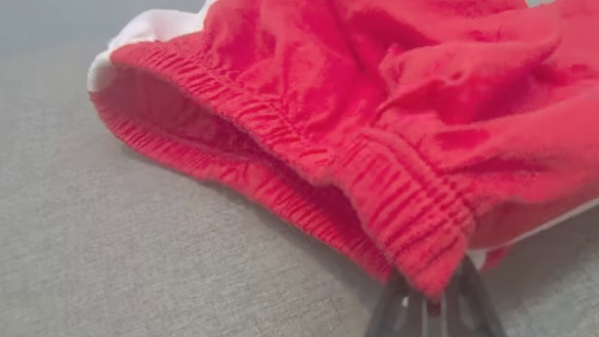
Q: Camera-to-point [13, 296] range? Roughly is fine. Write numbers in words.
A: Eighteen centimetres.
Q: What distance separates point [76, 277] from the camera? Roughly is fine. Write numbers in words.
A: Nineteen centimetres.
Q: please estimate depth for point [39, 205]
Roughly is fine. Write numbers in words.
A: Twenty-two centimetres.
Q: What distance separates point [39, 205] from point [93, 202]? Roughly is fine. Write numbers in words.
A: Two centimetres.
Q: Does point [101, 4] lie beyond 92 centimetres of the camera?
A: No.
Q: Please report the distance between the lens and point [148, 100]. Roughly is fine. Write numbers in words.
A: Twenty-two centimetres.
Q: Give me the depth of point [93, 202]. Roughly is fine. Write numbers in words.
A: Twenty-one centimetres.
